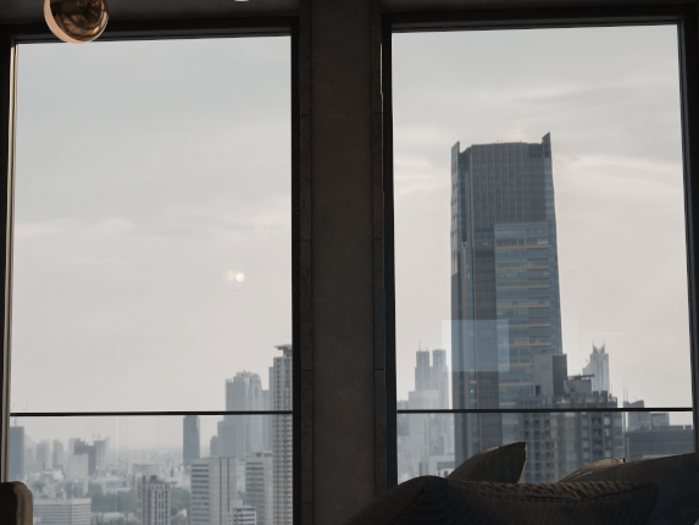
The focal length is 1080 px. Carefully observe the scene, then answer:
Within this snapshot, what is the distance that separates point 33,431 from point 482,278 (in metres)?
2.31

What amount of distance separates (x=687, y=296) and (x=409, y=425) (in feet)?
4.79

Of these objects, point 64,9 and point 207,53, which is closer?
point 64,9

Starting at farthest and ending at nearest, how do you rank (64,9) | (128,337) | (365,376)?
(128,337) > (365,376) > (64,9)

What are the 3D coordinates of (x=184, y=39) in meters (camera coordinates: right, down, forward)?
(-0.83, -1.11, 5.53)

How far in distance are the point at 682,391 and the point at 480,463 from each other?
3.10 m

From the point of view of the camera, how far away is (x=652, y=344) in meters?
5.19

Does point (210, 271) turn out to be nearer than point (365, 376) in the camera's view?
No

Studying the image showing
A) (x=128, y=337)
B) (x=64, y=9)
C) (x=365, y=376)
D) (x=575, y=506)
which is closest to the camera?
(x=575, y=506)

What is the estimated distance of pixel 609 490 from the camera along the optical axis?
1451 mm

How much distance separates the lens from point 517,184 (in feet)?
17.6

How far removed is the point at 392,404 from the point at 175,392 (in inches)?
41.5

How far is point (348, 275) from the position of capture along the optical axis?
16.4 ft

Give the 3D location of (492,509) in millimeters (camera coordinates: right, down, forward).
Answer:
(163, 281, 1213)

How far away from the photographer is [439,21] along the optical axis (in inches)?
216

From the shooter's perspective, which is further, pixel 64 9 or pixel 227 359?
pixel 227 359

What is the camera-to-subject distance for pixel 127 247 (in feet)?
17.4

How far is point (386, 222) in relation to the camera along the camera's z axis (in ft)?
17.3

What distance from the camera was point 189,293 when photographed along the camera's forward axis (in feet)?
17.3

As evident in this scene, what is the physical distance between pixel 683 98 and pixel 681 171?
0.36 meters

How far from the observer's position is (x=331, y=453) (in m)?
4.84

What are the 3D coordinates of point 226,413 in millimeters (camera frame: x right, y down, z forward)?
(-595, 727, 5145)

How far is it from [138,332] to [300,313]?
80cm
